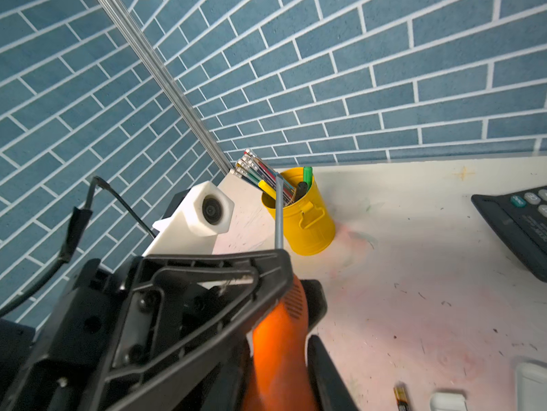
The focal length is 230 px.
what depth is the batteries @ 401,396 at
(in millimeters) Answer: approximately 225 mm
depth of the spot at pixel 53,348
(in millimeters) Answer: approximately 82 mm
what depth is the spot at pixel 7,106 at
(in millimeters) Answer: approximately 492 mm
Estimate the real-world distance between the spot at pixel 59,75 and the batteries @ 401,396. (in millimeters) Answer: approximately 834 mm
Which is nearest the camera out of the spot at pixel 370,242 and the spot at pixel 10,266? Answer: the spot at pixel 370,242
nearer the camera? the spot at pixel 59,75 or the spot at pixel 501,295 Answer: the spot at pixel 501,295
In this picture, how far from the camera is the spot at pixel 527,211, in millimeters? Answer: approximately 271 mm
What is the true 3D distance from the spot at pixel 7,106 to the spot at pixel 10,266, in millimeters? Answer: approximately 313 mm
